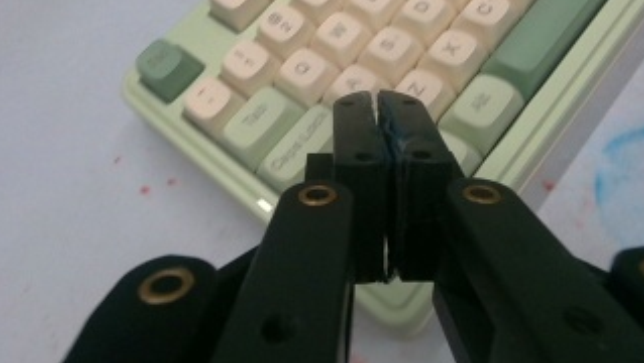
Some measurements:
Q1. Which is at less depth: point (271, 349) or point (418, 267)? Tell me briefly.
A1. Of point (271, 349) and point (418, 267), the lower depth value goes to point (271, 349).

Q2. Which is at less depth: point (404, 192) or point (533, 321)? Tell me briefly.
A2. Of point (404, 192) and point (533, 321), the lower depth value goes to point (533, 321).

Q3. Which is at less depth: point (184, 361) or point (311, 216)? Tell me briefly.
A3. Of point (184, 361) and point (311, 216), the lower depth value goes to point (184, 361).

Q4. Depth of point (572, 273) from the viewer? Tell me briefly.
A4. The camera sees point (572, 273) at a depth of 58 mm.

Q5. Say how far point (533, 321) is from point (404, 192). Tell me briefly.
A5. Between point (533, 321) and point (404, 192), the distance is 39 mm.

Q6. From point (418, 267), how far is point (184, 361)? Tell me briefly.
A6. The actual distance between point (418, 267) and point (184, 361) is close to 52 mm.

